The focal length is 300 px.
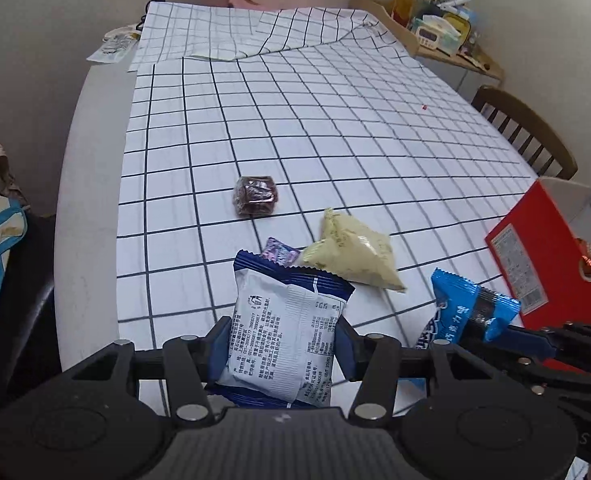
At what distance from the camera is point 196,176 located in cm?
29.0

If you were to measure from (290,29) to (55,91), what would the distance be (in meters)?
0.703

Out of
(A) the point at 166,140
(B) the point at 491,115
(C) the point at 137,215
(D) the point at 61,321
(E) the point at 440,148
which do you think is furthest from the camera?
(B) the point at 491,115

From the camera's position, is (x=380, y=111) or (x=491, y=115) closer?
(x=380, y=111)

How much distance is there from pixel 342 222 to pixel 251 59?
1.329ft

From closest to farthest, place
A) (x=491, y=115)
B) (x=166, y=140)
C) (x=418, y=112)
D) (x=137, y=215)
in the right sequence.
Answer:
(x=137, y=215) → (x=166, y=140) → (x=418, y=112) → (x=491, y=115)

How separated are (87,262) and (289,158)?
0.234m

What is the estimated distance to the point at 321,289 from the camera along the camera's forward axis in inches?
5.81

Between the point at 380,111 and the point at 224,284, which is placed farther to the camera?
the point at 380,111

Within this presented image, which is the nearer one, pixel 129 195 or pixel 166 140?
pixel 129 195

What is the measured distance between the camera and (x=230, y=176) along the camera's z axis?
0.979ft

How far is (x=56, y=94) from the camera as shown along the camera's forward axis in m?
0.622

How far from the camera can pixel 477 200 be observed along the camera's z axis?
14.64 inches

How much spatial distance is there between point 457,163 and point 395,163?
0.131 m

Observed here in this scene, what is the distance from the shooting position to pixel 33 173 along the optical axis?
2.488 feet

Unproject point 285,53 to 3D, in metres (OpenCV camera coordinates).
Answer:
(-0.017, -0.374, 0.527)

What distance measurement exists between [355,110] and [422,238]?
23.9 centimetres

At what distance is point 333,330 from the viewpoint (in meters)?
0.139

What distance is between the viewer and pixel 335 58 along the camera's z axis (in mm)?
561

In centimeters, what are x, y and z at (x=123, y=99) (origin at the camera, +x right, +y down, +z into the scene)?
(-24.6, -20.7, 35.3)

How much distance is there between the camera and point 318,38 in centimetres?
61.6

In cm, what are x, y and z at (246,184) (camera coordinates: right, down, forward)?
(-4.3, -4.9, 26.1)

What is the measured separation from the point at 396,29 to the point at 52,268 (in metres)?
1.089
